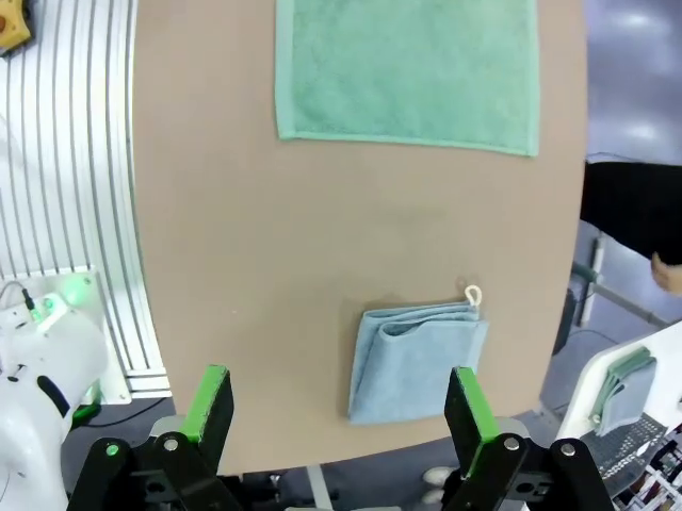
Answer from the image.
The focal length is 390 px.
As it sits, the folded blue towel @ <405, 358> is 36 mm tall.
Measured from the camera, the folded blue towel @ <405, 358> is 478 mm away.
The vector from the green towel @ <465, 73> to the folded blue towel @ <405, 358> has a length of 360 mm.
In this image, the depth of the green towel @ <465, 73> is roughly 406 mm.
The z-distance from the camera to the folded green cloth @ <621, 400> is 665 mm.
